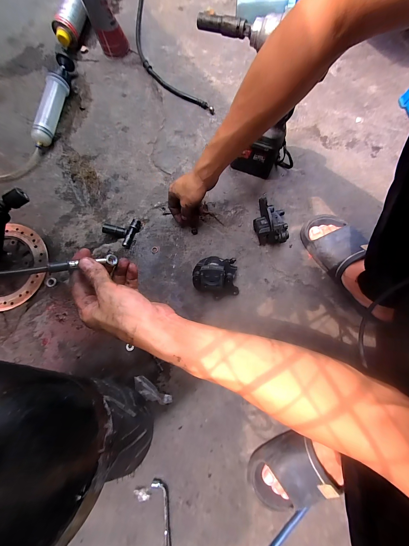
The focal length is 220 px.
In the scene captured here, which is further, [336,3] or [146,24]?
[146,24]

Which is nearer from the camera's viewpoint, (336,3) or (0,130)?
(336,3)

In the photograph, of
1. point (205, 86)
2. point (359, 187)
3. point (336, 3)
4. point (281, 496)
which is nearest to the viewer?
point (336, 3)

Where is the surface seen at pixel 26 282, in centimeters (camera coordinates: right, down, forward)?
(-41.9, 2.3, 51.2)

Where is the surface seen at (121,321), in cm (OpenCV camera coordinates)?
(-8.7, 5.1, 22.6)

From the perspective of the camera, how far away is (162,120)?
2.005 feet

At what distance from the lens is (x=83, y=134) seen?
60.2cm

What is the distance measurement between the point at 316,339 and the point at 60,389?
0.48 m

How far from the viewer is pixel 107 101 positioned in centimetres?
62.2

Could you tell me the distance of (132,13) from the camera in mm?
656

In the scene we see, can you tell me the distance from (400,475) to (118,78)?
3.135 feet

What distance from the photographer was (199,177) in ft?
1.31

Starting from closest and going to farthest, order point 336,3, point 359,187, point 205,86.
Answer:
point 336,3 < point 359,187 < point 205,86

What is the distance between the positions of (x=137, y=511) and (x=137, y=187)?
2.344ft

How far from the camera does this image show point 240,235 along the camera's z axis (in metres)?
0.54

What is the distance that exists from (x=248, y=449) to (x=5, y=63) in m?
1.20

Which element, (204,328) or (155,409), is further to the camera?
(155,409)

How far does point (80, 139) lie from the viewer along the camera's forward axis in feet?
1.96

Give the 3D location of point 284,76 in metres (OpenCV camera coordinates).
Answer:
(0.094, -0.230, 0.255)

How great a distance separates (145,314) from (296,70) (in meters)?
0.32

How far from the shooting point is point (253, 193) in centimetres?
55.8

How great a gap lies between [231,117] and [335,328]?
470mm

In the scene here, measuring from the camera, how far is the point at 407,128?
0.58m
